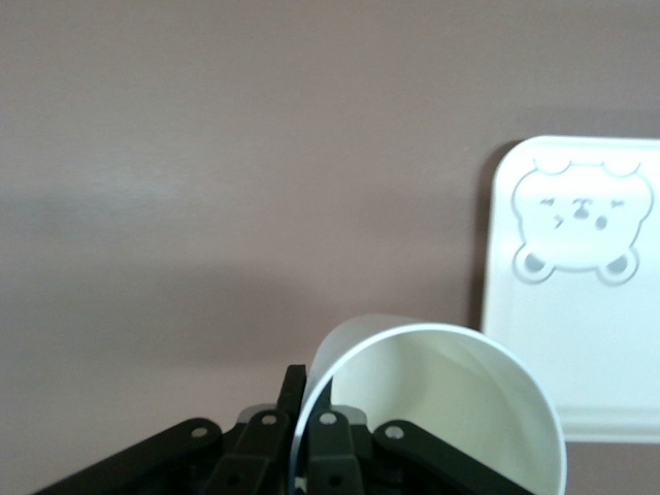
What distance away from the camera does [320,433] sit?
111 millimetres

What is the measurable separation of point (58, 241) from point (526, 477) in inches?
12.41

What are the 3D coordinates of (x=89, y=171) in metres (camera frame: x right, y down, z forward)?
(-0.171, -0.056, 0.278)

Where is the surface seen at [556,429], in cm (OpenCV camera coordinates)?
(7.9, 6.3, 14.1)

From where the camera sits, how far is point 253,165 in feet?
0.916

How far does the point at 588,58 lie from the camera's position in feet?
0.899

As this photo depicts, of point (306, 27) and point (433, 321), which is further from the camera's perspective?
point (433, 321)

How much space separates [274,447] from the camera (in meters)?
0.103

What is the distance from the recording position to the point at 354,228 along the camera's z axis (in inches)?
11.28

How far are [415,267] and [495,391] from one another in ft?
0.440

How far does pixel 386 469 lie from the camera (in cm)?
10.6

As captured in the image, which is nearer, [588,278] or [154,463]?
[154,463]

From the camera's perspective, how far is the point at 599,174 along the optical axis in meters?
0.282

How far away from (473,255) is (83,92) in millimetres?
296

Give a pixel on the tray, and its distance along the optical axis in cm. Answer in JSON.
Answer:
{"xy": [588, 341], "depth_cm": 29.8}

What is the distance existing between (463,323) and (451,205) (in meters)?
0.088

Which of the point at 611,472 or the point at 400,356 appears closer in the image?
the point at 400,356

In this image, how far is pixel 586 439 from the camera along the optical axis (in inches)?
11.97
